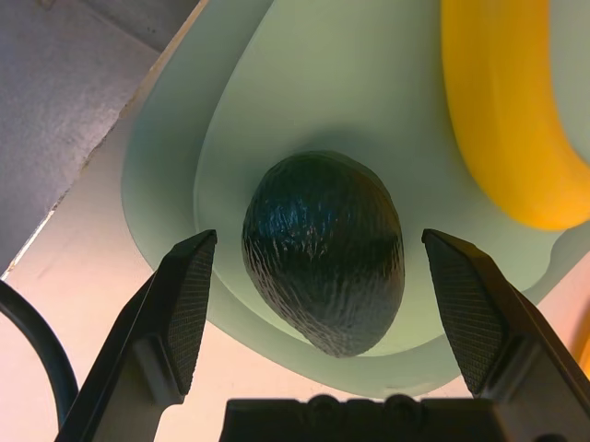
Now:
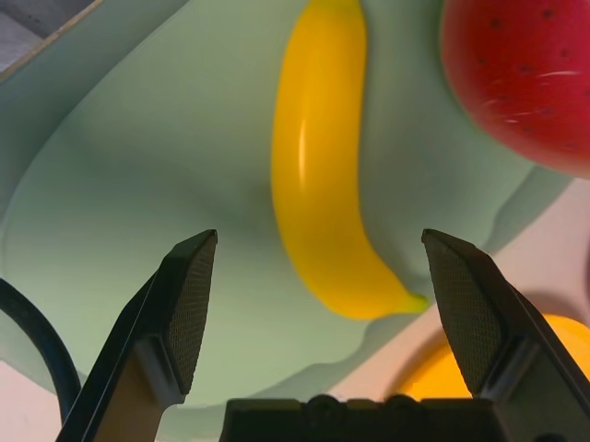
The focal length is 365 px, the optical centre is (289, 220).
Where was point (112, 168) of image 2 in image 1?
[281, 126]
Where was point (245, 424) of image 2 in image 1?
on the gripper
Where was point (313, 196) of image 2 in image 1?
[502, 104]
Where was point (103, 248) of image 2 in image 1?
hidden
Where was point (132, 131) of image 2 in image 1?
[296, 84]
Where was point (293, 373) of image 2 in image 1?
hidden
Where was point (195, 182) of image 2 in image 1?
[362, 125]
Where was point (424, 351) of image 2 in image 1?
out of view
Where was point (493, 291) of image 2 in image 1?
on the gripper
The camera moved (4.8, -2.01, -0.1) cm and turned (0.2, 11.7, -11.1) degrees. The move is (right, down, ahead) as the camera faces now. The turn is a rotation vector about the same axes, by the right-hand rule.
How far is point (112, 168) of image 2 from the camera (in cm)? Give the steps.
Match in image 1: (281, 126)
Lens distortion: small
Without the rotation = (281, 126) rotated by (-0.2, -11.7, 11.1) degrees = (224, 118)
Disparity in x = 224 - 112 = 112 px
Pixels from centre = 224 - 289 = -65 px
Depth = (focal length * move right - pixels from centre * move ahead) / disparity = (365 * 4.8 - (-65) * (-0.1)) / 112 = (1752 - 6.5) / 112 = 1745.5 / 112 = 15.6 cm
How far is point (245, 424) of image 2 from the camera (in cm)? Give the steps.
Match in image 1: it moves with the camera, so can't triangulate
Estimated depth ~ 6.1 cm
